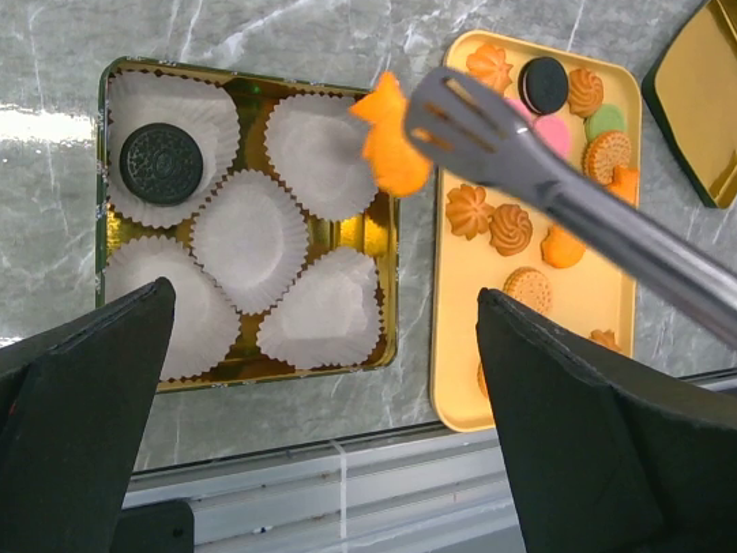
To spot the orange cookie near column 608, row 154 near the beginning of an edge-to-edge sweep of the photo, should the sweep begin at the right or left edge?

right

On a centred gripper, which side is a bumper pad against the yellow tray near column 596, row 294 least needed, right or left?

left

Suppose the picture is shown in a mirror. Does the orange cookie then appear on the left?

yes

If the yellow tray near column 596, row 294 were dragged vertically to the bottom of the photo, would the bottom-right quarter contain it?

yes

